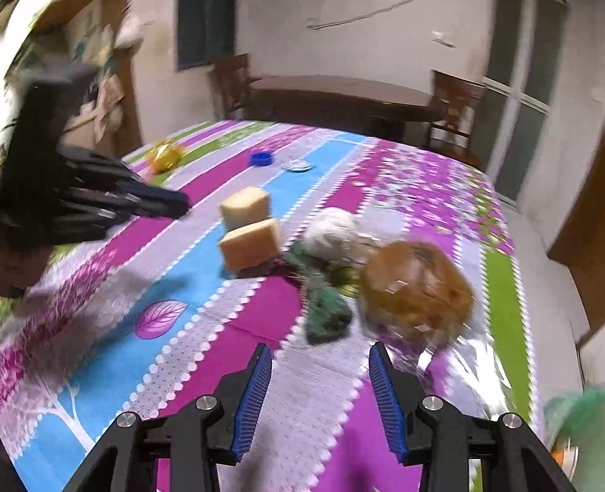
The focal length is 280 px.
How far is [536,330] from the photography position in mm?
988

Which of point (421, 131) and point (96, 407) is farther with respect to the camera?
point (421, 131)

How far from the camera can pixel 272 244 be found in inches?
9.74

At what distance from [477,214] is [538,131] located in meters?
2.221

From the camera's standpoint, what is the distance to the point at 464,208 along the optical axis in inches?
14.40

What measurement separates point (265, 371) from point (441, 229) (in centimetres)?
29.3

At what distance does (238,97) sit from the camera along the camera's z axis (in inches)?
76.22

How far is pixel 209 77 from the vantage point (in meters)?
1.759

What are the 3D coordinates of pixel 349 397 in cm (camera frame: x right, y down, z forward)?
(2.9, 9.6, 15.8)

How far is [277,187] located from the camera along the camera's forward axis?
38.2 cm

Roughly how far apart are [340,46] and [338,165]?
6.697 feet

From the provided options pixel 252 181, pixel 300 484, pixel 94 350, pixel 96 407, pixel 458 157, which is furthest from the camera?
pixel 458 157

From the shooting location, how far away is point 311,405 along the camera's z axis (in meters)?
0.154

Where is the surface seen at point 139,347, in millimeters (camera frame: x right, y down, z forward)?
(-130, 75, 181)

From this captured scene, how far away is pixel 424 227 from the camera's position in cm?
31.4

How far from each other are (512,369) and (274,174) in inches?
15.36

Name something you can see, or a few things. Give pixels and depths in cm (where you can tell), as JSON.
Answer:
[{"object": "bun", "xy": [416, 287], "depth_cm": 18.2}, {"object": "green-lined trash bin", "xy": [602, 464]}, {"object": "green cloth", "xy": [328, 312], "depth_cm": 18.9}, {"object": "dark table", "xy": [343, 92], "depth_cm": 113.4}]

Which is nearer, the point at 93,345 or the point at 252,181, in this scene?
the point at 93,345
